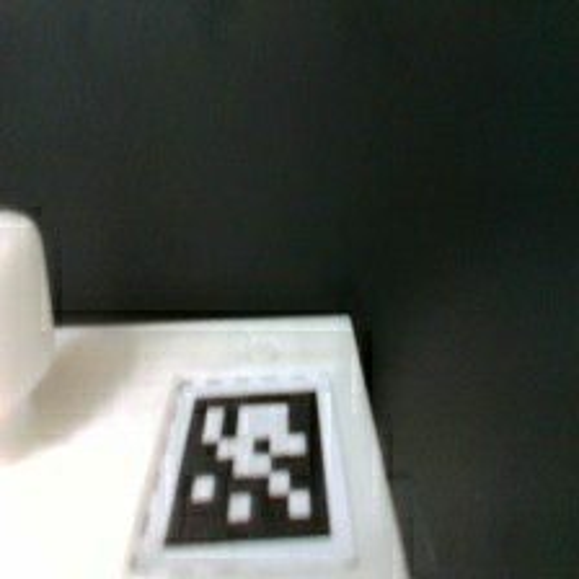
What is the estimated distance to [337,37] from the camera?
0.275 ft

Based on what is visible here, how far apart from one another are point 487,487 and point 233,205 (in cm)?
7.5

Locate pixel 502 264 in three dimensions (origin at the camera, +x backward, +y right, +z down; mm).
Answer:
(-94, 48, -3)

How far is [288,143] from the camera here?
0.287 ft

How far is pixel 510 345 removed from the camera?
0.097 meters

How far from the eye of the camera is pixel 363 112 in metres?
0.087

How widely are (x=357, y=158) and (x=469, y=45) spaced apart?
0.085ft

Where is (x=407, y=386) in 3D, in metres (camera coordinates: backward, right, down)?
(-0.098, 0.027, 0.014)

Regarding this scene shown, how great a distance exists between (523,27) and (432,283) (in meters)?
0.035

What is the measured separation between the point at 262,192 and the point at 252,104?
11mm

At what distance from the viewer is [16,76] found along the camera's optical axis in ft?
0.273

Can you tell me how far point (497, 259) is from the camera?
0.093 meters

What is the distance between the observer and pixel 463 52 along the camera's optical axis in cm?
8.5

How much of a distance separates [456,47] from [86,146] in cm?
7.8

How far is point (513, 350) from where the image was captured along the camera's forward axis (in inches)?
3.85

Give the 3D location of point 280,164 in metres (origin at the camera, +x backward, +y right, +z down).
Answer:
(-0.088, -0.003, -0.015)

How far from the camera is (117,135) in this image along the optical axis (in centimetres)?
8.6
